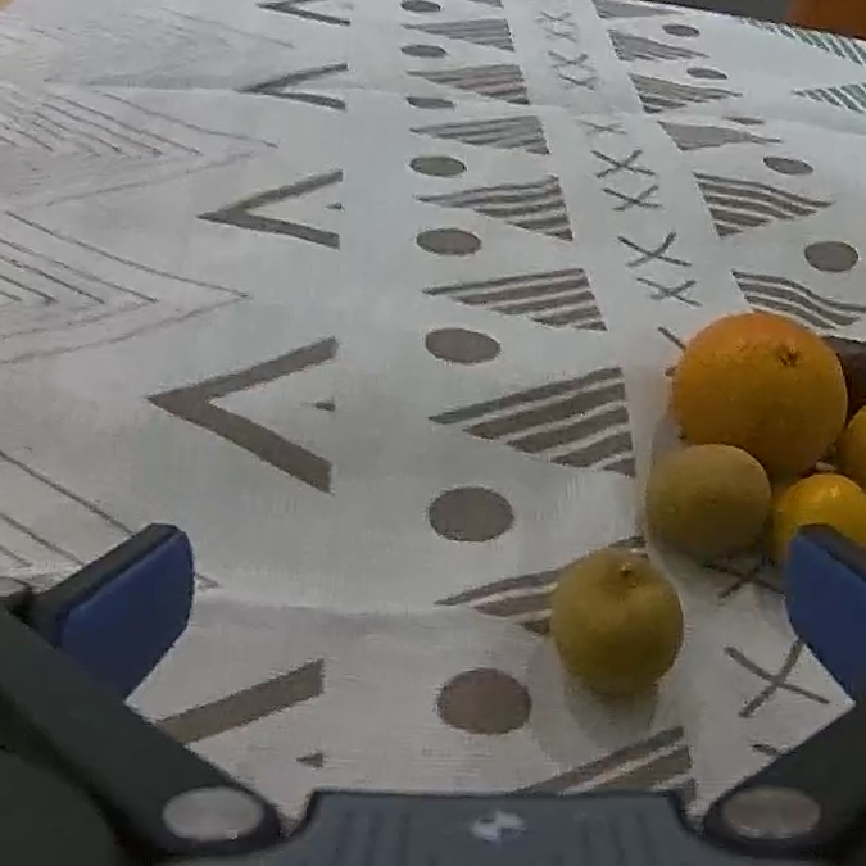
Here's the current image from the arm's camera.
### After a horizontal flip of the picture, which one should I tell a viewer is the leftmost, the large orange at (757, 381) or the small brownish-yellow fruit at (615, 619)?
The large orange

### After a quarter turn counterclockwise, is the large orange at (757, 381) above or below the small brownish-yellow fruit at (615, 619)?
Above

